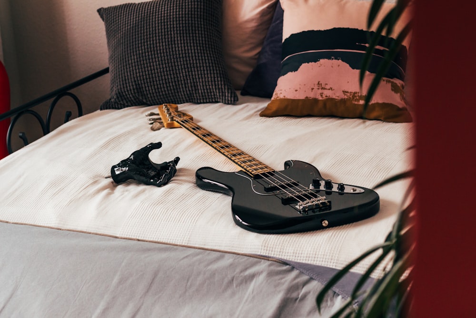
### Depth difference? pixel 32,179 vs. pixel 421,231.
170 cm

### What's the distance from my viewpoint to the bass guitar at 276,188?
295 cm

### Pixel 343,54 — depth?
410 cm

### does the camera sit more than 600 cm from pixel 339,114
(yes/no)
no

